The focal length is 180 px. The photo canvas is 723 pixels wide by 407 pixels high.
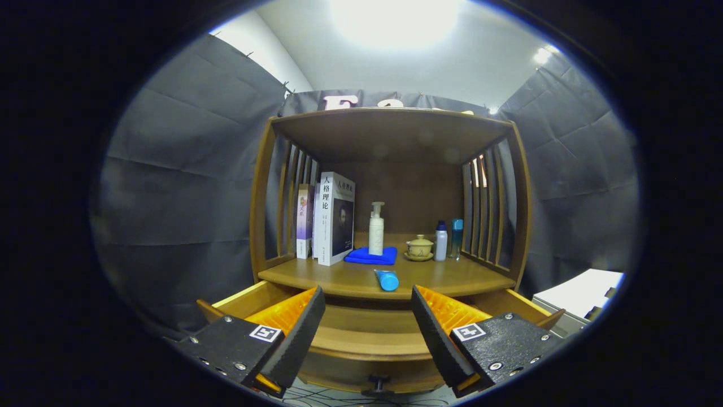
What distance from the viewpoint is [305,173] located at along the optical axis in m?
0.55

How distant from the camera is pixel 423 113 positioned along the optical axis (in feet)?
1.02

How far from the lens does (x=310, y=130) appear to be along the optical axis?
40.2cm

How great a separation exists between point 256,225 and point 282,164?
206 millimetres

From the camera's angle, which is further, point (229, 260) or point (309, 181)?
point (229, 260)

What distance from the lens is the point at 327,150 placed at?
549 mm

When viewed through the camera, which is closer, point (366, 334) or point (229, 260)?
point (366, 334)

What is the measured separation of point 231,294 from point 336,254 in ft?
2.51

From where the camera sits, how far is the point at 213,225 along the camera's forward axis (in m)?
0.68

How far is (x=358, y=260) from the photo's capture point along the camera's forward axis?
18.97 inches

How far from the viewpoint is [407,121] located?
351 millimetres

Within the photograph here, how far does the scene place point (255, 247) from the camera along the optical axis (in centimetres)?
31.3

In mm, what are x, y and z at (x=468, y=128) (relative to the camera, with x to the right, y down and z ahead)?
(235, -217, 338)

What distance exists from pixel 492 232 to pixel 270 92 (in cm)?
172.8

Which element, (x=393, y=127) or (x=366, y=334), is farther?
(x=393, y=127)

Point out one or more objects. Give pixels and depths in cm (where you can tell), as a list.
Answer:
- white box [582,297]
- small blue tube [388,280]: 29.2 cm
- countertop [452,277]: 35.3 cm
- folded blue cloth [371,256]: 48.5 cm
- shelf roof [390,130]: 40.1 cm
- white pump bottle [376,229]: 53.5 cm

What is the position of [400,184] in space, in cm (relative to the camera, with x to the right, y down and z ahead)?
(12.3, -10.8, 65.0)

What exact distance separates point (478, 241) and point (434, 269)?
0.571 ft
